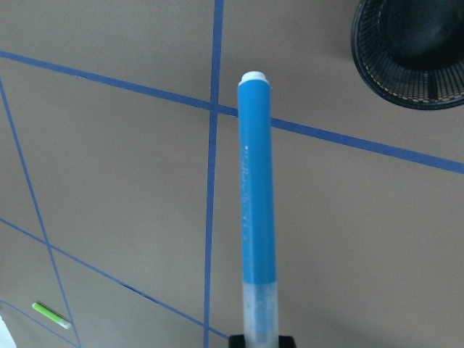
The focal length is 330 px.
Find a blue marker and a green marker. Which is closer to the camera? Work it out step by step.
Blue marker: pixel (258, 244), depth ≈ 14.3 cm
Green marker: pixel (40, 308), depth ≈ 90.2 cm
Compare the depths: 14.3 < 90.2
Closer to the camera: blue marker
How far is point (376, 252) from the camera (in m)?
0.372
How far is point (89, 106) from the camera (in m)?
0.474
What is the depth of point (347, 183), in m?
0.351
